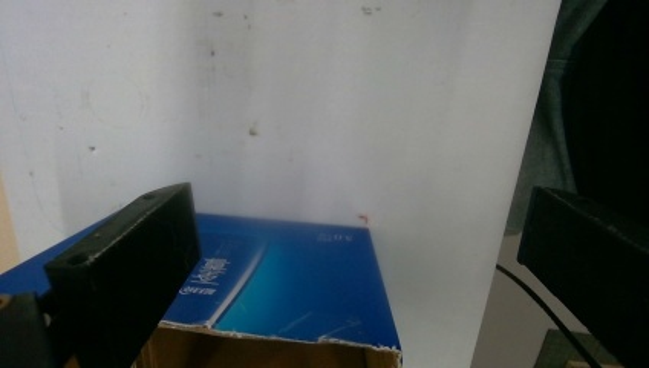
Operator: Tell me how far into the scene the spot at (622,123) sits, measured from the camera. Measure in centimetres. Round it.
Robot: 35 cm
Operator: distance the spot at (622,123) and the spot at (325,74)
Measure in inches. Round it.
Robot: 13 in
